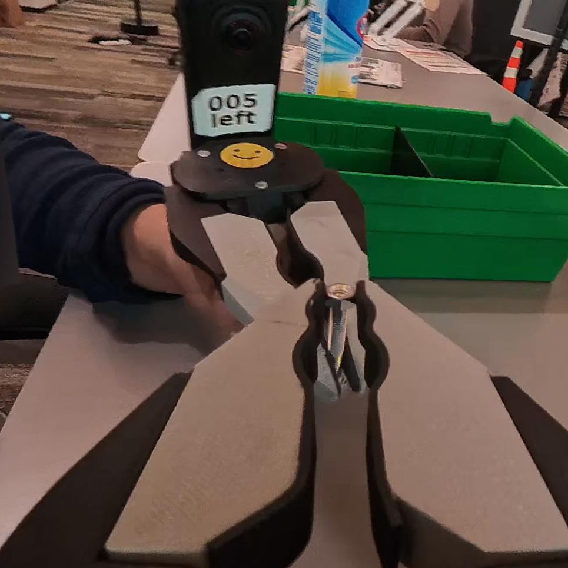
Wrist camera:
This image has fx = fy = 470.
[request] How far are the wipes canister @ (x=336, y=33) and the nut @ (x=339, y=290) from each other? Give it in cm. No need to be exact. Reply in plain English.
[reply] roughly 67 centimetres
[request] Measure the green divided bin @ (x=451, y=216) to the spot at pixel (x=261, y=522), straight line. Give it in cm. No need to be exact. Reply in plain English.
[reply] About 36 centimetres, straight-line.
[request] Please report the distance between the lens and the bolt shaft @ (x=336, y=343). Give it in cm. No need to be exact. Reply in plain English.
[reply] I'd say 16 centimetres.
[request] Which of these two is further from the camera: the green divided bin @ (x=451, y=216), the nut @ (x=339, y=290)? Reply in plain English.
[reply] The green divided bin is deeper.
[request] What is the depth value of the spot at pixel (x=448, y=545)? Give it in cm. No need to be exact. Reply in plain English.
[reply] I'd estimate 6 centimetres.
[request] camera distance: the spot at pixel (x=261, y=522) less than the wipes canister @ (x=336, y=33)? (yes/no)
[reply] yes
